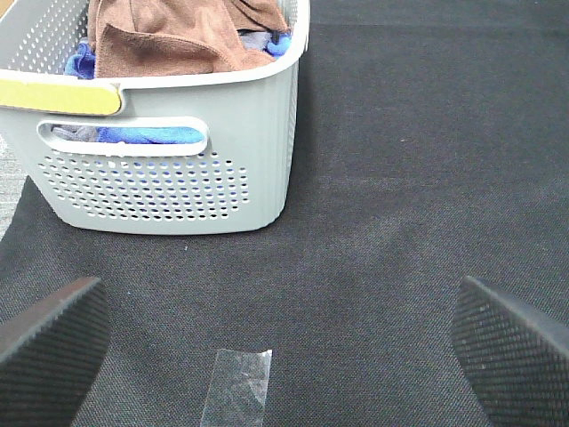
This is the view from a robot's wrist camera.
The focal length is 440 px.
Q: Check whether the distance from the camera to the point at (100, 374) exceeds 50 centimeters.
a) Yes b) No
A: b)
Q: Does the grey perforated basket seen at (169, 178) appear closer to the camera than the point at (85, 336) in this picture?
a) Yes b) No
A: b)
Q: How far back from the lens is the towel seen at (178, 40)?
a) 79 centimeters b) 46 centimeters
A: b)
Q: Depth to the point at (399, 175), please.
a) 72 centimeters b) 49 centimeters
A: b)
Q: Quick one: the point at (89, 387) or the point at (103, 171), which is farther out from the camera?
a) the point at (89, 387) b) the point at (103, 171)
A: b)
